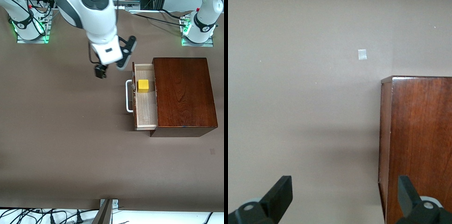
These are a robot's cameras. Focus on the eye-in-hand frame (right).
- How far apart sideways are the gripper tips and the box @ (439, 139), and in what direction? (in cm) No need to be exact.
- right by 18 cm
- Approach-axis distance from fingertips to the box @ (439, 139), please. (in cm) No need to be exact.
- 20 cm
